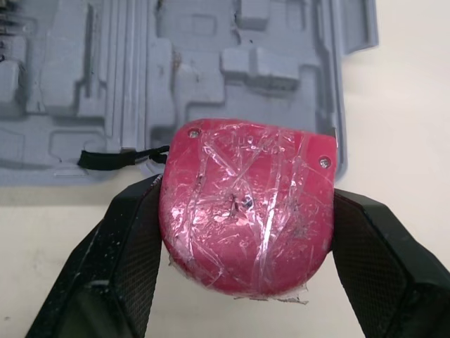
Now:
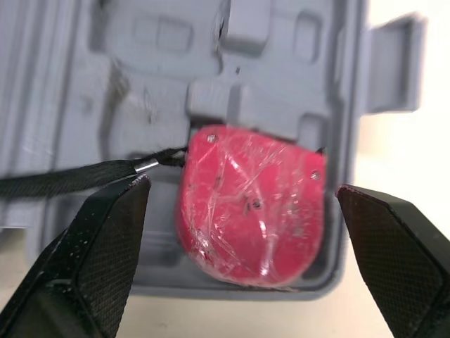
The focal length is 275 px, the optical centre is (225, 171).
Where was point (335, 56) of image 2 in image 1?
[317, 23]
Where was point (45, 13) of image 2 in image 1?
[129, 17]
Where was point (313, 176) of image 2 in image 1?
moved
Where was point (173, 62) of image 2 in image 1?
[207, 40]
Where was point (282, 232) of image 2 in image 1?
moved
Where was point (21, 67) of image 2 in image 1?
[118, 52]
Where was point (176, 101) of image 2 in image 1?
[214, 65]
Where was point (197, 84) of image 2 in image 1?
[226, 51]
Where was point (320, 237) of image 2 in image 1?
moved
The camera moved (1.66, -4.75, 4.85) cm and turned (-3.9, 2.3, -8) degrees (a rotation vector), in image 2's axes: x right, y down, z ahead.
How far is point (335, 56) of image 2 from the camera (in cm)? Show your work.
Same point in image 1: (317, 23)
Lens distortion: small
Without the rotation = (317, 23) rotated by (3.9, -2.3, 8) degrees = (330, 14)
Shift in y = 14 - 56 = -42 px
Pixels from centre = 14 - 171 = -157 px
Depth = (focal length × move down - pixels from centre × move ahead) / shift = (275 × (-4.75) - (-157) × 4.85) / (-42) = (-1306.25 - (-761.45)) / (-42) = -544.8 / (-42) = 13.0 cm
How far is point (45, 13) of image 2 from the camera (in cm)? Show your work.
Same point in image 1: (129, 17)
Lens distortion: small
Without the rotation = (129, 17) rotated by (3.9, -2.3, 8) degrees = (137, -25)
Shift in x = 137 - 45 = 92 px
Pixels from centre = 137 - 225 = -88 px
Depth = (focal length × move right - pixels from centre × move ahead) / shift = (275 × 1.66 - (-88) × 4.85) / 92 = (456.5 - (-426.8)) / 92 = 883.3 / 92 = 9.6 cm
